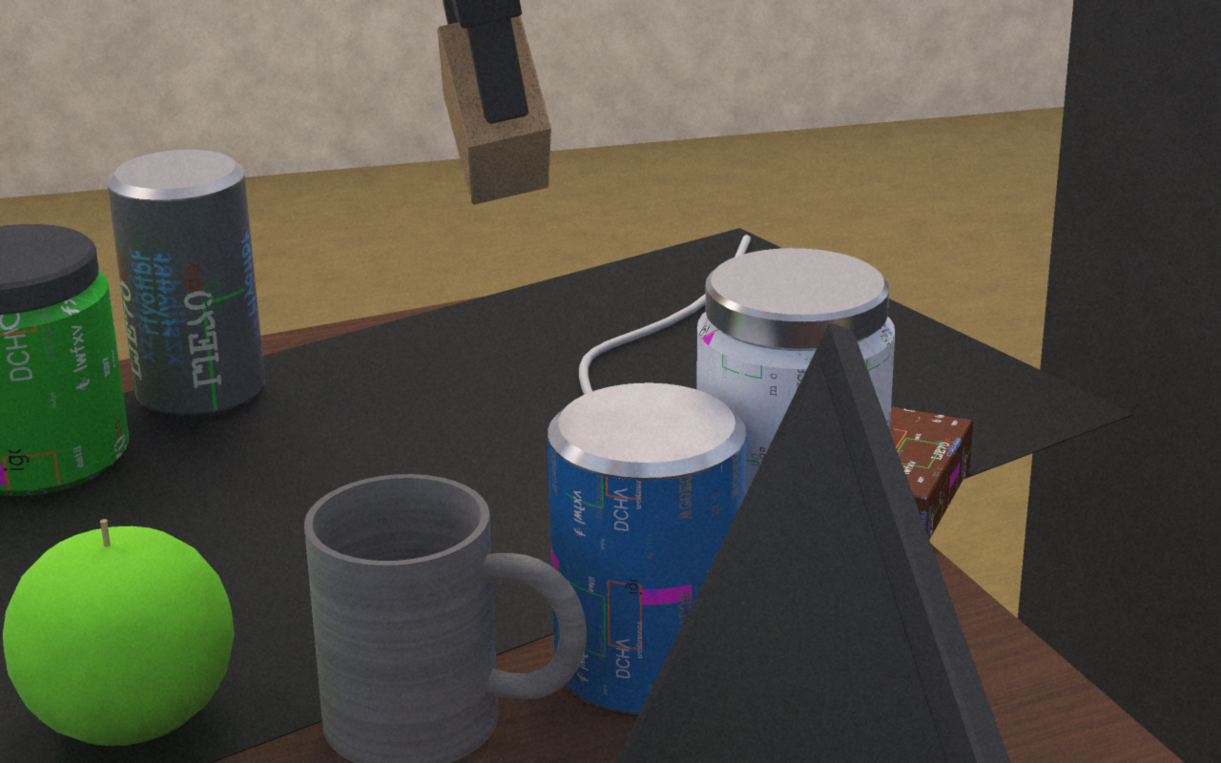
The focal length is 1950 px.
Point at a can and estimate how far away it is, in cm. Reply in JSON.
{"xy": [187, 281], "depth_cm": 94.4}
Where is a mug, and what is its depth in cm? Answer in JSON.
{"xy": [419, 620], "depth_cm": 68.9}
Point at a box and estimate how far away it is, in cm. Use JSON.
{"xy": [498, 145], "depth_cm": 75.9}
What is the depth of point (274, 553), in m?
0.86
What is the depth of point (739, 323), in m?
0.73
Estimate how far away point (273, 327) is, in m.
3.08
